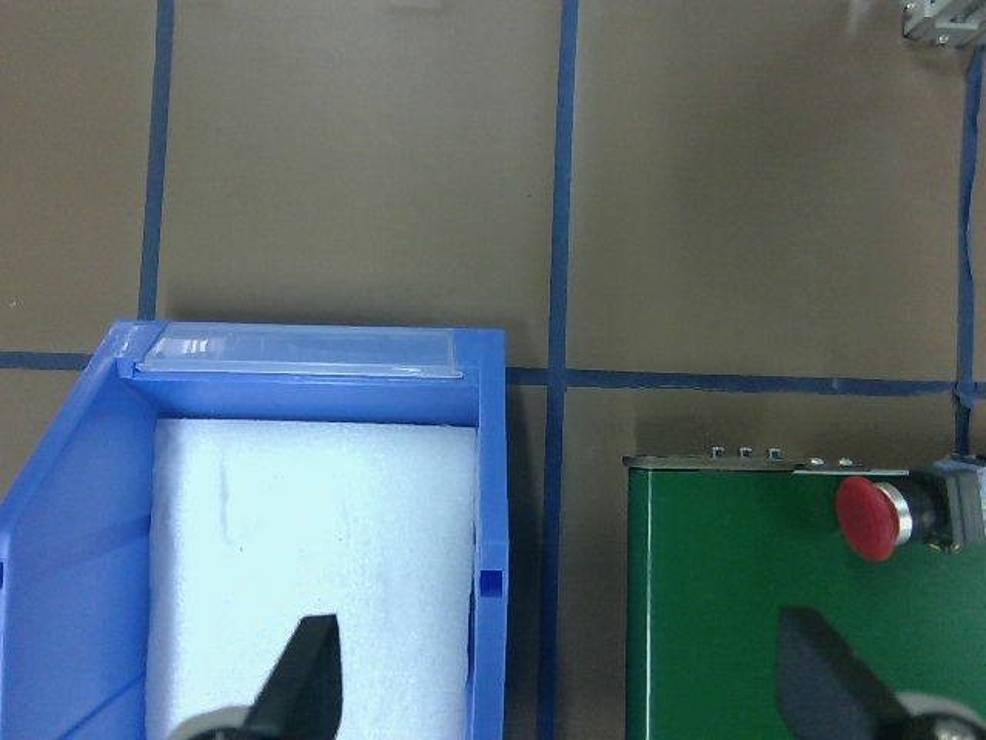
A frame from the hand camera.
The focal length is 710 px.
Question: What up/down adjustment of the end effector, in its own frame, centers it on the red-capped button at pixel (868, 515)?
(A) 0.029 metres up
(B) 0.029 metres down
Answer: (B) 0.029 metres down

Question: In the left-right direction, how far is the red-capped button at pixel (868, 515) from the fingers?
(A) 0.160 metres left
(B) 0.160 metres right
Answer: (B) 0.160 metres right

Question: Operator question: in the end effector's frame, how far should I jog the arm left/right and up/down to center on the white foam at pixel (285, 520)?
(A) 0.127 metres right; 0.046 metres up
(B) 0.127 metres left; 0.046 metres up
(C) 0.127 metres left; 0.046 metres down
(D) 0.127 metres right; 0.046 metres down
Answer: (C) 0.127 metres left; 0.046 metres down

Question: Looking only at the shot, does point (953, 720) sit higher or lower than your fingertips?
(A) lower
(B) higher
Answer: (A) lower

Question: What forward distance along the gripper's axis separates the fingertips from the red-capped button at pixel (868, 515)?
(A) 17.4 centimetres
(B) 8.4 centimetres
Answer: (A) 17.4 centimetres

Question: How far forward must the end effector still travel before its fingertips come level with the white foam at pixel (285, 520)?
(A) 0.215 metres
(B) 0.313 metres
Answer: (A) 0.215 metres

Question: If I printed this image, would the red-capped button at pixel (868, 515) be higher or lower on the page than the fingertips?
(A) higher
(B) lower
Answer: (A) higher

